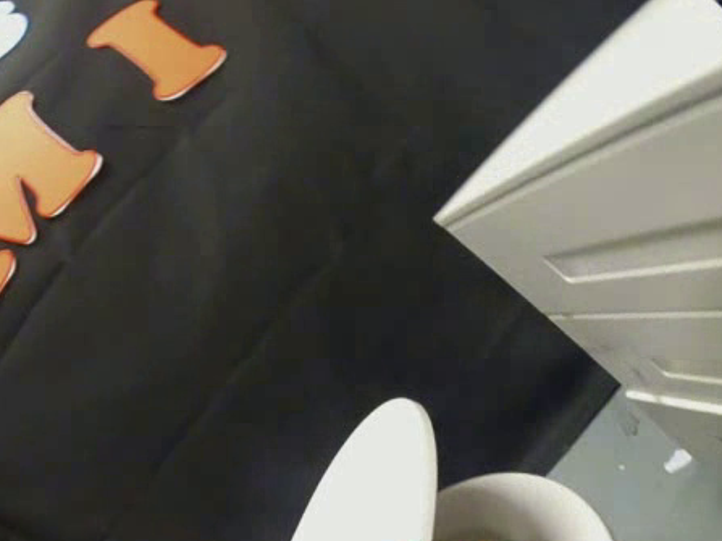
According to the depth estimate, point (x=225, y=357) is ninety-eight centimetres from the camera.
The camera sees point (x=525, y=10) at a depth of one hundred nine centimetres.
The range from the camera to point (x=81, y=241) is ninety-three centimetres.
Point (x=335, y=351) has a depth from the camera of one hundred two centimetres.
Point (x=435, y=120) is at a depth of one hundred seven centimetres.
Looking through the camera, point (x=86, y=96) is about ninety-four centimetres away.
